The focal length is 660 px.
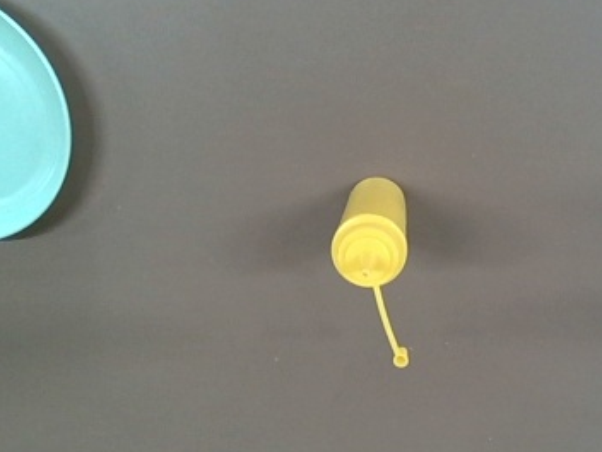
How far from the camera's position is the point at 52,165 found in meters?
0.564

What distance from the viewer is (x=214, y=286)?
587 mm

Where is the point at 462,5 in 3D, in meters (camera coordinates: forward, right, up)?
(0.496, 0.121, 0.164)

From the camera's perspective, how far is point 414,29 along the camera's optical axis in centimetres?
50.5

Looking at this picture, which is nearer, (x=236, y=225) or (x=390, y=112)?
(x=390, y=112)

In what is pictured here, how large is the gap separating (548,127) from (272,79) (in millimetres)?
219

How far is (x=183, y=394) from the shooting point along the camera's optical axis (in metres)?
0.621

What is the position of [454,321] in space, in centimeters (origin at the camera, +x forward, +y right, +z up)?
(56.2, 13.3, -8.3)

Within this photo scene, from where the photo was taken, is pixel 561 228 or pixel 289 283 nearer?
pixel 561 228

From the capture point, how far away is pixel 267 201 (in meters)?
0.559

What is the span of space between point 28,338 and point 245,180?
10.09 inches

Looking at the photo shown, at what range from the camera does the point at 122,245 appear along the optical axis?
1.933 feet

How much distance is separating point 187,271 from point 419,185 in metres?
0.213

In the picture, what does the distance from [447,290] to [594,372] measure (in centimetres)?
15.5

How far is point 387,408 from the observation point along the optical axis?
23.45 inches

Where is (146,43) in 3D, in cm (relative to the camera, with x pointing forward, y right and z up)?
(54.0, -11.8, 14.0)

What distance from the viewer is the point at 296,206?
55.6cm

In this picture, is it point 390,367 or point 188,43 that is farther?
point 390,367

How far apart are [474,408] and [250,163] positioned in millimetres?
295

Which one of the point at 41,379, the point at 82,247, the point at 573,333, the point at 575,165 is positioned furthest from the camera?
the point at 41,379

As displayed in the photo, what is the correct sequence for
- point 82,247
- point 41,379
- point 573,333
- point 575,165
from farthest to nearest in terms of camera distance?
1. point 41,379
2. point 82,247
3. point 573,333
4. point 575,165

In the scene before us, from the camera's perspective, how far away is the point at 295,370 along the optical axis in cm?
59.8

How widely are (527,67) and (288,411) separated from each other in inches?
14.36
